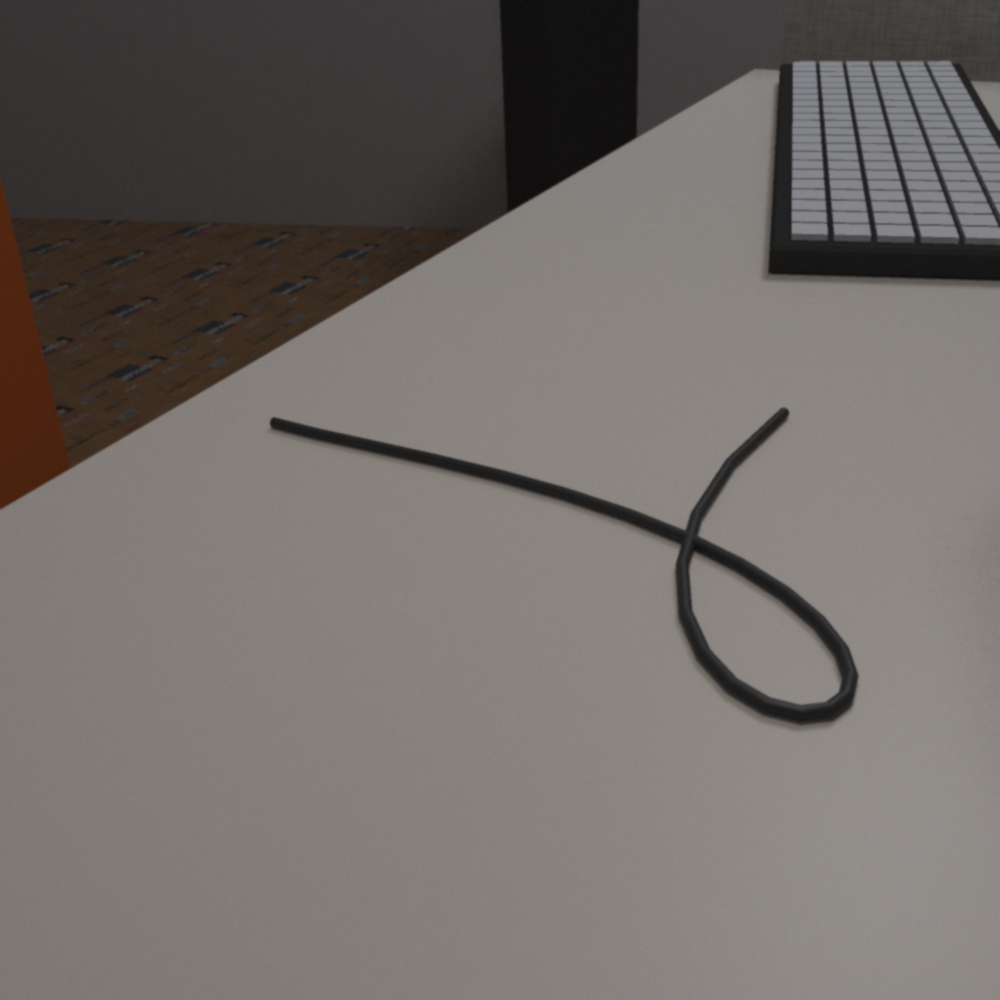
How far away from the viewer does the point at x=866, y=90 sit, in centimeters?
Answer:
82.5 cm
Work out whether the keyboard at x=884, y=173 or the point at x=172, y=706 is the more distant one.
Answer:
the keyboard at x=884, y=173
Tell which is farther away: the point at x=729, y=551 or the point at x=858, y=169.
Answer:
the point at x=858, y=169
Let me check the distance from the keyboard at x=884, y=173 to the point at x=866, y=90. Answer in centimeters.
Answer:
20.7 cm
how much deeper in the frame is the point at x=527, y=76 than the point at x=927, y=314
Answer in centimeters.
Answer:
178.3 cm
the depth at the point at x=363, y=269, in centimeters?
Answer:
351.0 cm
